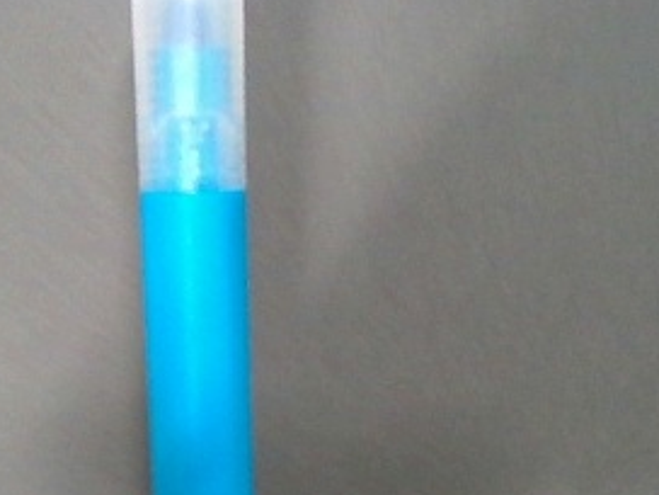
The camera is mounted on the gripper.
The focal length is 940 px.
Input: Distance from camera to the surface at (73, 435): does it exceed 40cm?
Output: no
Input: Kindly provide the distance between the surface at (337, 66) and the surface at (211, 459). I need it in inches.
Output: ~3in
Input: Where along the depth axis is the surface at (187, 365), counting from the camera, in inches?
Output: I'd estimate 5in.
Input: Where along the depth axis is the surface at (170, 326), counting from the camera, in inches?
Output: I'd say 5in.
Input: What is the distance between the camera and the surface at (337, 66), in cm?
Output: About 16cm from the camera.
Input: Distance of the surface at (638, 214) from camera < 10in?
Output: yes
